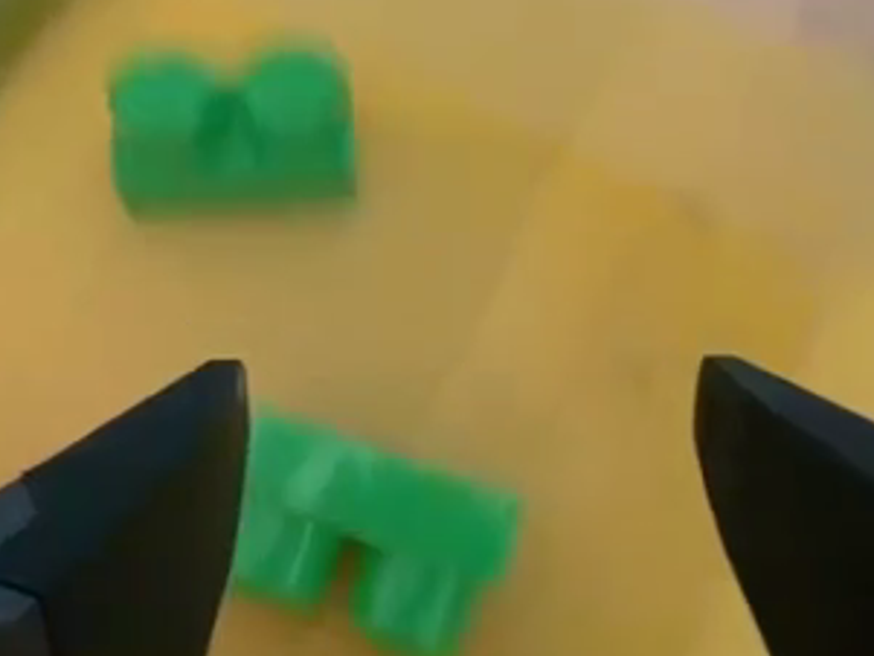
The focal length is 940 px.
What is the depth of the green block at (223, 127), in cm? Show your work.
Real size ≈ 5.7 cm
Edges: (113, 135), (350, 118)
Size in pixels = √((350 − 113)² + (135 − 118)²) = 238 px
Depth = focal length × real size / size in pixels = 940 × 5.7 / 238 = 22.5 cm
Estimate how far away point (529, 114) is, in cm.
26.4
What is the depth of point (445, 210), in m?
0.256
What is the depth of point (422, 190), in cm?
25.9
